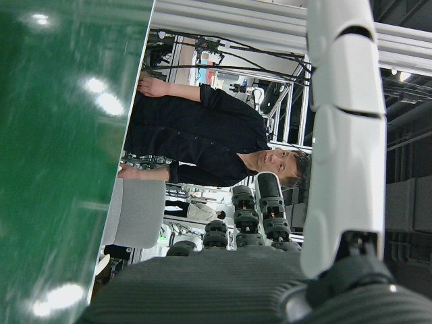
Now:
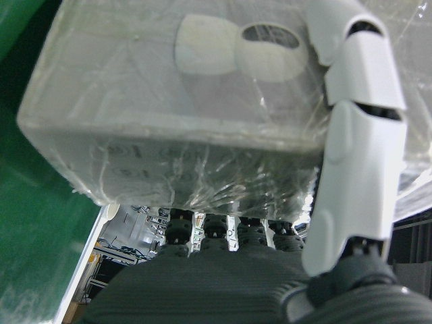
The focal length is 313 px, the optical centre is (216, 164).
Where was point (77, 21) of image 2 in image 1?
out of view
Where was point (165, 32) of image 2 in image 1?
out of view
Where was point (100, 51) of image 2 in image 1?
out of view
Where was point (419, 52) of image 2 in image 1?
out of view
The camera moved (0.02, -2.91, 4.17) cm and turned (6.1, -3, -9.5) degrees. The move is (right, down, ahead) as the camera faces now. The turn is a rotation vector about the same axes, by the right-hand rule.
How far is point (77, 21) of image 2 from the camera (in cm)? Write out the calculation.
Same point in image 1: out of view, so can't triangulate
Depth by eye: about 8.9 cm
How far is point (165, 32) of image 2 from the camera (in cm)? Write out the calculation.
Same point in image 1: out of view, so can't triangulate
Depth by eye: about 9.0 cm
